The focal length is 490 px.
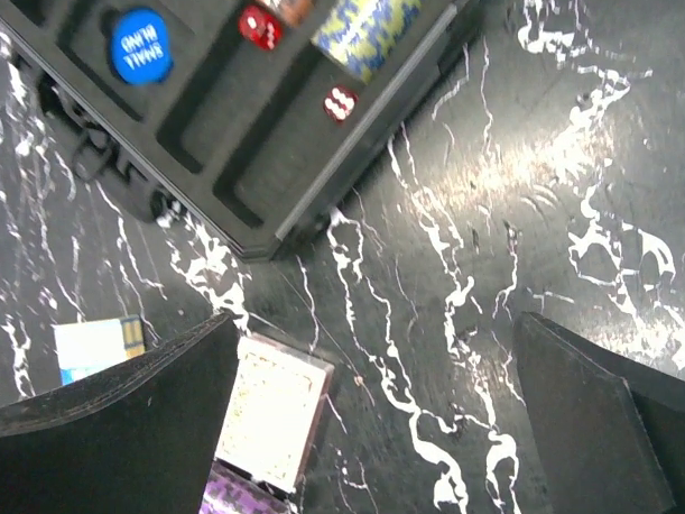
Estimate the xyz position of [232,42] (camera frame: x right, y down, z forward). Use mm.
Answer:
(-66, -131, 301)

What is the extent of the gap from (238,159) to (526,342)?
22.2cm

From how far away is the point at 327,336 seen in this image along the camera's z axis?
1.101 ft

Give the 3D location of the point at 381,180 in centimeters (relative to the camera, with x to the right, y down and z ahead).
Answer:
(2.6, -5.0, 31.5)

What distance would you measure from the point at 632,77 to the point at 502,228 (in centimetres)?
11.0

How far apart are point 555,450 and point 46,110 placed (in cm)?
40.9

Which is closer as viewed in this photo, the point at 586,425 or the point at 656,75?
the point at 586,425

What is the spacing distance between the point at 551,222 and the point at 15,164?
0.429 meters

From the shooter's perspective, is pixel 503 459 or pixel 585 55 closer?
pixel 585 55

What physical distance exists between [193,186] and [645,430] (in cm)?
27.8

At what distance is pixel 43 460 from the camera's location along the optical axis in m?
0.066

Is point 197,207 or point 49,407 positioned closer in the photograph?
point 49,407

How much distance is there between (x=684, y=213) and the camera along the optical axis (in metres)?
0.254

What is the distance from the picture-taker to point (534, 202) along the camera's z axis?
0.283 m

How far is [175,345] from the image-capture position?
0.117 meters

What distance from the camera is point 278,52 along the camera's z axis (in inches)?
11.68

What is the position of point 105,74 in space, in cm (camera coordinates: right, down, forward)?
(-15.8, -12.2, 33.7)

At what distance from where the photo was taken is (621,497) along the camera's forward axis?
80 mm

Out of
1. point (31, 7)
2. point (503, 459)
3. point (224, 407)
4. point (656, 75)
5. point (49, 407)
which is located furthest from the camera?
point (31, 7)

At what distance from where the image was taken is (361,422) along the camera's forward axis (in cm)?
33.0

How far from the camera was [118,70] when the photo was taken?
1.113ft

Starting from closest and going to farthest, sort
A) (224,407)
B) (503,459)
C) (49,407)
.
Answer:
(49,407)
(224,407)
(503,459)

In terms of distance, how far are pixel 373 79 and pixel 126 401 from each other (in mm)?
217
